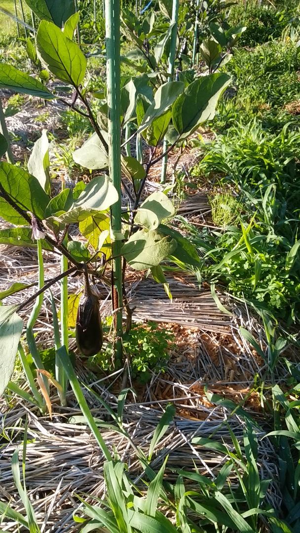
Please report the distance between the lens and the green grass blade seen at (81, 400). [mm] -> 996 mm
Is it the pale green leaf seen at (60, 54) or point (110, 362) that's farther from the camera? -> point (110, 362)
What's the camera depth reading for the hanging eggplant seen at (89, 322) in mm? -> 1048 mm
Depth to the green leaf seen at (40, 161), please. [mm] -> 1040 mm
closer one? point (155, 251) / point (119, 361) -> point (155, 251)
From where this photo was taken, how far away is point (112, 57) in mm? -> 931 mm
